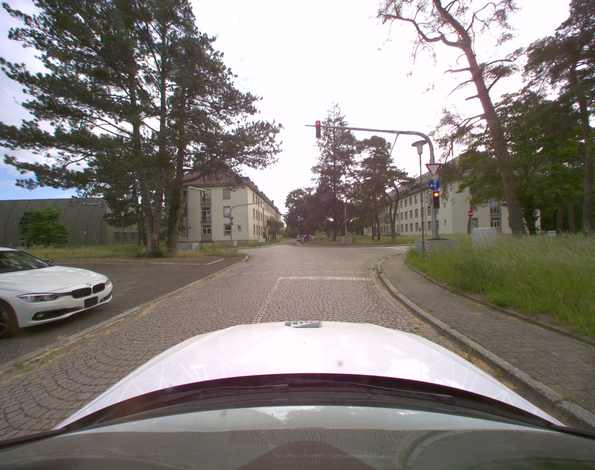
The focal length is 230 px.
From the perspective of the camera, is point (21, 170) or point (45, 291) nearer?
point (45, 291)

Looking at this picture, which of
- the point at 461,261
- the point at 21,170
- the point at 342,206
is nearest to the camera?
the point at 461,261

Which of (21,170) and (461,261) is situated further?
(21,170)

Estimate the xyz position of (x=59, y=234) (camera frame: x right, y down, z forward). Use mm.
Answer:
(-36917, -38, 35868)

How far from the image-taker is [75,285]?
14.4 feet

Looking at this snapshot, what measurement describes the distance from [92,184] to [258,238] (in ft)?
140

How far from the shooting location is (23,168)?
34.6ft

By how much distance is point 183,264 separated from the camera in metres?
12.8

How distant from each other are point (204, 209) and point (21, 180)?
114ft

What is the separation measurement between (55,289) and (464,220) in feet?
178

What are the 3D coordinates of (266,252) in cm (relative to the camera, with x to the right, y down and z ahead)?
(-296, 168, 2210)

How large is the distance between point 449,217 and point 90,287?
53.5 m

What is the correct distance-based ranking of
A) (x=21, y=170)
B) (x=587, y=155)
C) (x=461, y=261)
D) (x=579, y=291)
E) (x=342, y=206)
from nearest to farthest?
(x=579, y=291) < (x=461, y=261) < (x=21, y=170) < (x=587, y=155) < (x=342, y=206)

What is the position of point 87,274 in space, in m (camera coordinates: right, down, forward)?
(-4.44, 0.83, 4.88)

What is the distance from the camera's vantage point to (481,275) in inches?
203

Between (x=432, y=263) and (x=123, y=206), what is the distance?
42856 millimetres

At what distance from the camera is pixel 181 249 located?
62.0 feet

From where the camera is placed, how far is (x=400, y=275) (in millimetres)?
8061

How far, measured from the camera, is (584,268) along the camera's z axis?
3845 mm

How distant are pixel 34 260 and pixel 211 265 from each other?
7.75 meters

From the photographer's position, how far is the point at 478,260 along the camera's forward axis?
5573 mm

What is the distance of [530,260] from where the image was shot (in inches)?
177

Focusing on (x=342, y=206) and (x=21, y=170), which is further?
(x=342, y=206)
